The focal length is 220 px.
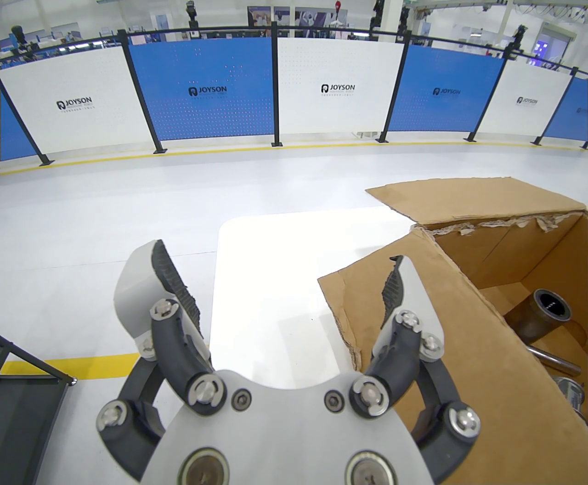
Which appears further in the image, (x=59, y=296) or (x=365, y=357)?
(x=59, y=296)

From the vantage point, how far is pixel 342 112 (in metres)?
2.663

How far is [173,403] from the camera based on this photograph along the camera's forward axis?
2.624 ft

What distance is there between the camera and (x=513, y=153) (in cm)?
284.6

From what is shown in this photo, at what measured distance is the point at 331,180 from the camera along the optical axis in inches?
83.10

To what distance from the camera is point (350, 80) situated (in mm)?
2445

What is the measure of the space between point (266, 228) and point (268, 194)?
1.486 metres

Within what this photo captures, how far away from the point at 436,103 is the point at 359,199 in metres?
2.195

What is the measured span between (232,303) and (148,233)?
1.503 m

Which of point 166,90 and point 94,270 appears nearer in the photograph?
point 94,270

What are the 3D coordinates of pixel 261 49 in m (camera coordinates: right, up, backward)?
(-0.242, 2.018, -2.139)

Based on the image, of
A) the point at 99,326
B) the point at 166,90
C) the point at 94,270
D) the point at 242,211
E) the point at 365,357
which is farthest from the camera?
the point at 166,90

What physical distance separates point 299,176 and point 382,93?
5.357 ft

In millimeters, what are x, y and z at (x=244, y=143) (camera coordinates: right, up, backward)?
(-513, 1316, -2748)

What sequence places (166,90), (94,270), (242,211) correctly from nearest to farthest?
(94,270) < (242,211) < (166,90)

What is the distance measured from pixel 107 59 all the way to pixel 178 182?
56.27 inches

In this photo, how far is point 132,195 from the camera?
1.873 meters

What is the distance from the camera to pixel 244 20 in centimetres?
465.9

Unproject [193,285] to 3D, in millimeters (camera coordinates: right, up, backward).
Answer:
(-515, -211, -1228)

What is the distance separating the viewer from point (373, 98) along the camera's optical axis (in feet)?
8.579

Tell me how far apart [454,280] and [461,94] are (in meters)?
3.923

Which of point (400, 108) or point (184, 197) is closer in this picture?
point (184, 197)

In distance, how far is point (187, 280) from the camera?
49.37 inches
